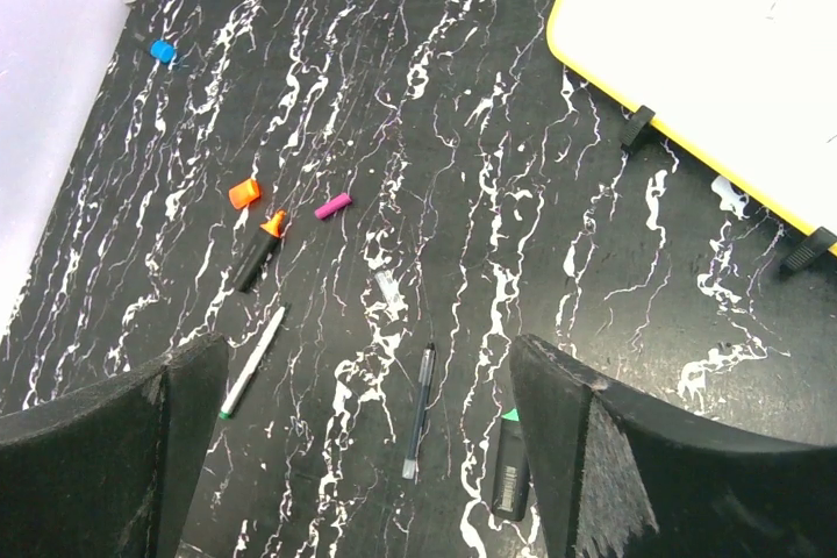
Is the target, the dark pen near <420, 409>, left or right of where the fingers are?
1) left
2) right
2)
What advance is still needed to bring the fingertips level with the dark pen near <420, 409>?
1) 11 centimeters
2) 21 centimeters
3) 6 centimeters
1)
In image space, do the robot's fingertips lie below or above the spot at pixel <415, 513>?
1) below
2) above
2)
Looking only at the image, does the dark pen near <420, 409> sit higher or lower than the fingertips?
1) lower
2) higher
1)
